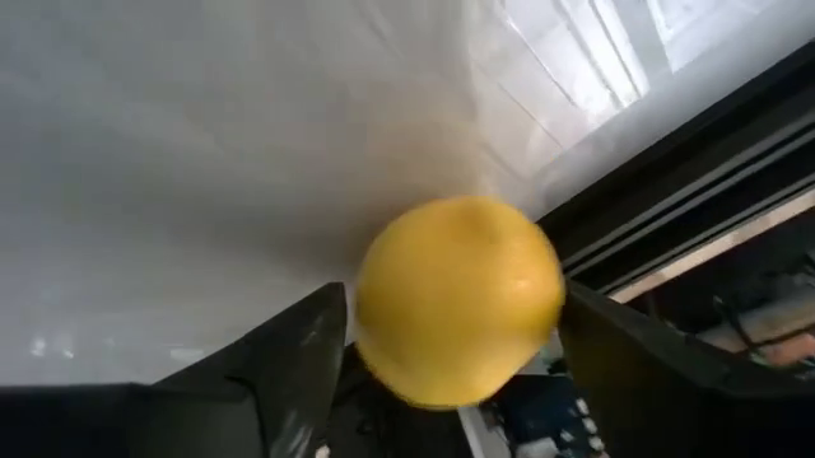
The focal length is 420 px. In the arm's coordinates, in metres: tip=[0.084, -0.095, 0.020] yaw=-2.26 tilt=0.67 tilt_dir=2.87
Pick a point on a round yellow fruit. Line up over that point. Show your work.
Round yellow fruit: at (460, 299)
Going straight down, the gripper lands at: (453, 302)
Gap right in the picture ≈ -0.001 m
Gap up in the picture ≈ 0.014 m
Picture right, in the arm's axes = (cos(yaw), sin(yaw)) = (cos(-2.26), sin(-2.26)) = (-0.636, -0.772)
Picture up, in the arm's axes = (-sin(yaw), cos(yaw)) = (0.772, -0.636)
Move = gap right × picture right + gap up × picture up = -0.001 × (-0.636, -0.772) + 0.014 × (0.772, -0.636) = (0.011, -0.008) m
New position = tip + move = (0.084, -0.095) + (0.011, -0.008) = (0.095, -0.103) m
Length of the move = √(0.011² + (-0.008)²) = 0.014 m
Lined up before the move (within 0.02 m)? 0.014 < 0.02, so yes
